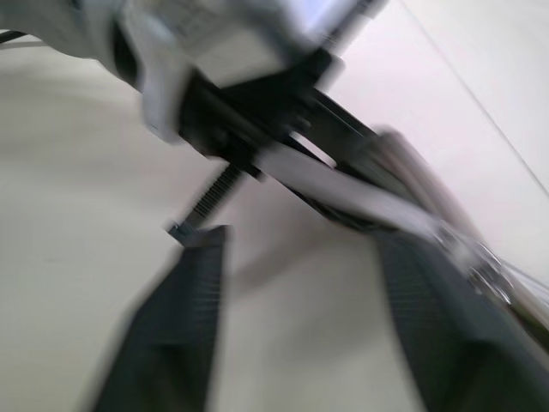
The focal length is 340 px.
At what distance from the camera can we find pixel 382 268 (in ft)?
0.287

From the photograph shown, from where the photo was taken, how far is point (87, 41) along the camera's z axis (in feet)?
0.417

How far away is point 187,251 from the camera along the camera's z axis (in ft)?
0.273

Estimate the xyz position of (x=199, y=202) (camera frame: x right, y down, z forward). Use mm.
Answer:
(-29, -1, 141)

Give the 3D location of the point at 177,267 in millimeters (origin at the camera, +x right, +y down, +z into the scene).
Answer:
(-21, 14, 77)

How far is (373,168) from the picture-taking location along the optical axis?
125mm

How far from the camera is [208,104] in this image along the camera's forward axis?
0.371 feet

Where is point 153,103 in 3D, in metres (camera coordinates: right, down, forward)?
(-0.040, -0.035, 0.116)

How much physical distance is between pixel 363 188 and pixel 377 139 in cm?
2.4

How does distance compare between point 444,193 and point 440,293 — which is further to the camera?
point 444,193

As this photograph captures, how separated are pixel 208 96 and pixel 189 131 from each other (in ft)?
0.058

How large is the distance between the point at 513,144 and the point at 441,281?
27.0cm

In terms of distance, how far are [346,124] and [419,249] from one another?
6.6cm

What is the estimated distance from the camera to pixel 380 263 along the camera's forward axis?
8.9cm

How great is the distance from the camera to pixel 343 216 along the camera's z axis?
11.8cm

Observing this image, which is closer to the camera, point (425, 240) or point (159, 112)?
point (425, 240)

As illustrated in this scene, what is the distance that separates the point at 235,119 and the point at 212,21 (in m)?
0.039

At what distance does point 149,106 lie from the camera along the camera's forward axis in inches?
4.66

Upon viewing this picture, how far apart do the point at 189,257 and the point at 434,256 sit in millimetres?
56

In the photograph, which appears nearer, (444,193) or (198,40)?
(198,40)

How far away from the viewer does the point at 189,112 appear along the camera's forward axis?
0.117m
